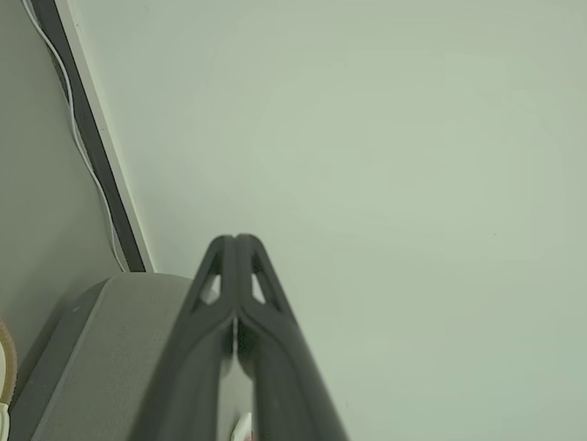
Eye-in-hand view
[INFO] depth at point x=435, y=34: 0.711 metres
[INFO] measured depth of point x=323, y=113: 0.796 metres
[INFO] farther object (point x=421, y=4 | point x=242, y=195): point x=242, y=195
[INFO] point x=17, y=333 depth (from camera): 0.625 metres
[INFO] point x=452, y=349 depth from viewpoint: 1.094 metres
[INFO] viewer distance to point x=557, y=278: 0.945 metres
